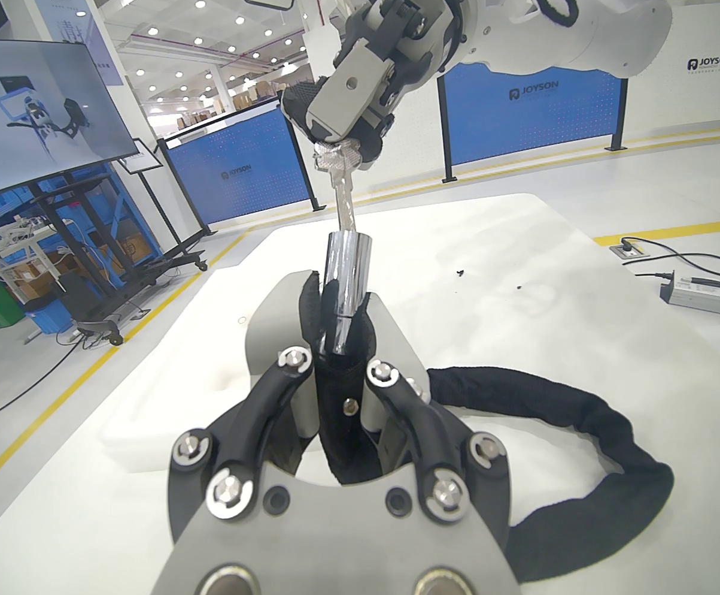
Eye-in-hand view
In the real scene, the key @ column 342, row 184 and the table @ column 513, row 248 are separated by 365 millimetres, point to point.
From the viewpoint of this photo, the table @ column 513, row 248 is 427 millimetres away.
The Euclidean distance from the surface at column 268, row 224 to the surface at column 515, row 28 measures 3299 millimetres.
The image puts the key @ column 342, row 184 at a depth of 145 millimetres.
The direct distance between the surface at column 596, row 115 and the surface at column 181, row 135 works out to 4060 millimetres.
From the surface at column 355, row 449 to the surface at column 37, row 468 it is 1634 millimetres.
